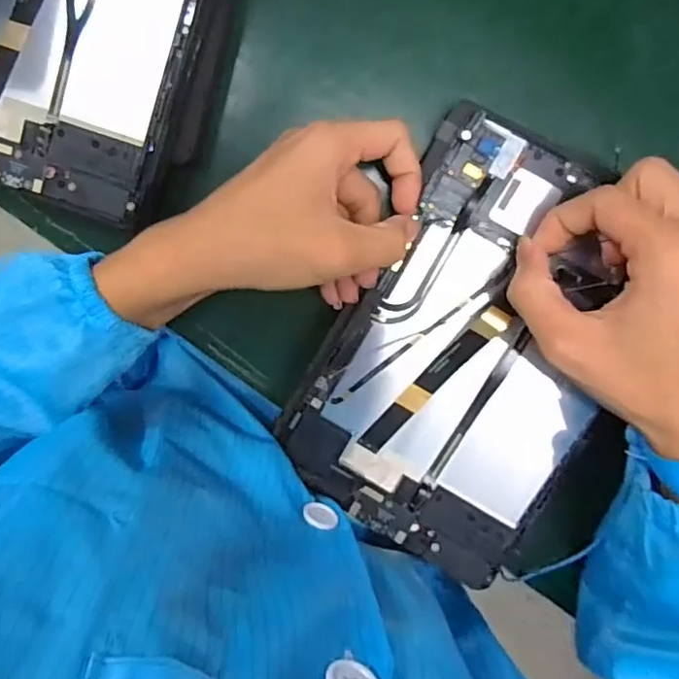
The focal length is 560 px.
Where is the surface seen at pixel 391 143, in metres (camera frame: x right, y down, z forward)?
(0.026, -0.107, 0.294)

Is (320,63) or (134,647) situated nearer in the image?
(134,647)

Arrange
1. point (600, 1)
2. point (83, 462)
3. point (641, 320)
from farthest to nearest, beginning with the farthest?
1. point (600, 1)
2. point (641, 320)
3. point (83, 462)

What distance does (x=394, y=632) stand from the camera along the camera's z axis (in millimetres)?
258

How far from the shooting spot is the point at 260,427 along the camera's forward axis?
1.143ft

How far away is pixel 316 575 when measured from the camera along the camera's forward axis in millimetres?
264

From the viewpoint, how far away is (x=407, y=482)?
1.169ft

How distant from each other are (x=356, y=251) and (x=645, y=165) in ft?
0.478

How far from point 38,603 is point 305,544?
5.62 inches

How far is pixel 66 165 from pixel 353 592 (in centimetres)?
26.5

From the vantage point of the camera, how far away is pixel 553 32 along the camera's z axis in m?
0.326

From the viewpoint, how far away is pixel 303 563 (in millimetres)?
272

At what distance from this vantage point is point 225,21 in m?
0.301

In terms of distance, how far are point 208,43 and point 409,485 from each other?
286mm

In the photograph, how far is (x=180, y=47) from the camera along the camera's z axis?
282 millimetres

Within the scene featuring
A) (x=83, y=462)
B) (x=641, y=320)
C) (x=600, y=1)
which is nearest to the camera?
(x=83, y=462)

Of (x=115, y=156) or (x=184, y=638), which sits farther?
(x=115, y=156)

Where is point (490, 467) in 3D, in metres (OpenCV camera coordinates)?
(0.134, 0.114, 0.565)

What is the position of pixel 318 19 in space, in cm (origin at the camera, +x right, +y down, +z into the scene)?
(-1.5, -19.9, 32.4)

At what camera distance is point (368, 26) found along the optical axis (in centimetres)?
32.9

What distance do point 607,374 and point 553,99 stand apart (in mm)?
168

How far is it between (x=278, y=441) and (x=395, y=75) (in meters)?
0.238

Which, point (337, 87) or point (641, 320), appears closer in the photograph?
point (641, 320)
